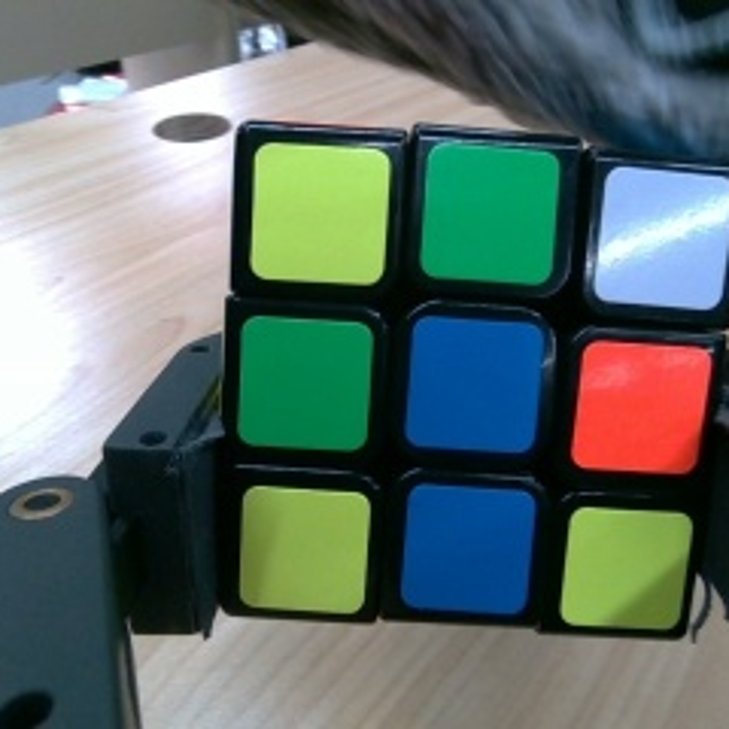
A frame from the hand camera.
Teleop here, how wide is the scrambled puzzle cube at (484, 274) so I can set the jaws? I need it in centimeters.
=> 5.8 cm or so.
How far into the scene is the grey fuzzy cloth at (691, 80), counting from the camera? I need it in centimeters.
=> Roughly 9.2 cm from the viewpoint.
